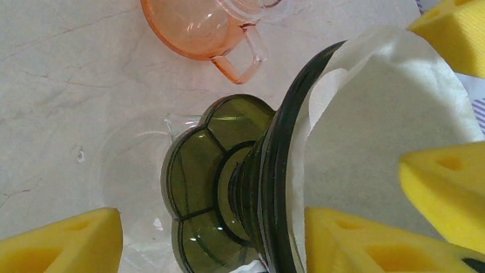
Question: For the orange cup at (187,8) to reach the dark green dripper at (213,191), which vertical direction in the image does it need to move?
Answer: Down.

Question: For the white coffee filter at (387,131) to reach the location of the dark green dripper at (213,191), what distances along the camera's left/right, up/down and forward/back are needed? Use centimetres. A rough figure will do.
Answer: Left by 7 centimeters, down by 3 centimeters, forward by 2 centimeters.

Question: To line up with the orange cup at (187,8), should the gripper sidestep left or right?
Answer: Left.

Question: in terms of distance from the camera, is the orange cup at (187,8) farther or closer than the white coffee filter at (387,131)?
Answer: Farther.

